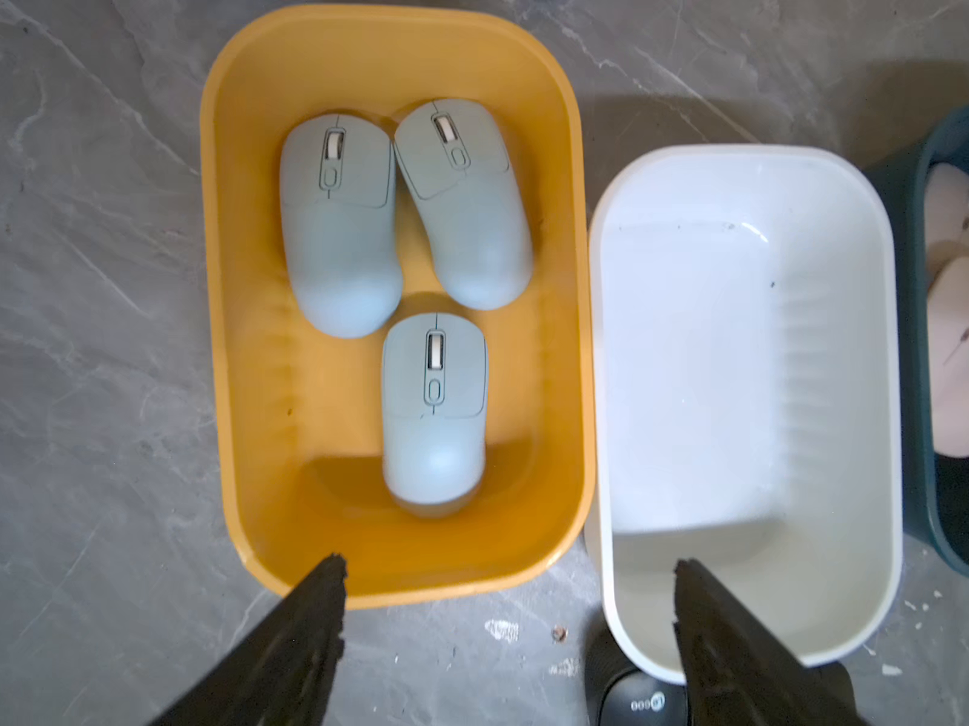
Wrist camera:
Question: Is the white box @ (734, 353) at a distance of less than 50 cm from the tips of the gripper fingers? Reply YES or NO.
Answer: YES

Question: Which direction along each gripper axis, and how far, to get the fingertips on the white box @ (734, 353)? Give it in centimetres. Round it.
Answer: 15 cm to the right, 3 cm down, 18 cm forward

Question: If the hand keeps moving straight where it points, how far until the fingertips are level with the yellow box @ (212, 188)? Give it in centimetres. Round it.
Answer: Roughly 12 cm

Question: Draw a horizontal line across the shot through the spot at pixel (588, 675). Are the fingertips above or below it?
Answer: Above

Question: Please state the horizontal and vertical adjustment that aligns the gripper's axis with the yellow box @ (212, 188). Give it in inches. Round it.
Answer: 5 in to the left, 3 in up

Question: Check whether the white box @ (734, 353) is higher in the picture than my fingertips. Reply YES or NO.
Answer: YES

